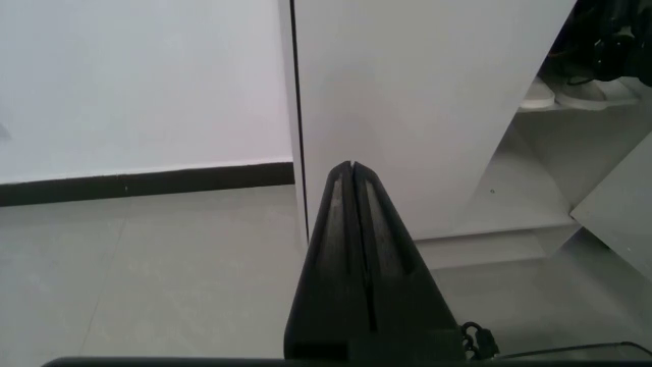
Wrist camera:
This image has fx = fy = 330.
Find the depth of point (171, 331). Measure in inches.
Depth: 19.8 inches.

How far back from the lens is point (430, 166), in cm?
It's about 35.5 centimeters away.

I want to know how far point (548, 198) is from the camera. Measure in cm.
Somewhere near 51.0 centimeters.

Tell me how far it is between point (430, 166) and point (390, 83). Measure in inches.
About 4.7 inches apart.

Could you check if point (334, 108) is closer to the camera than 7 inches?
No

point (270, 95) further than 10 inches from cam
Yes

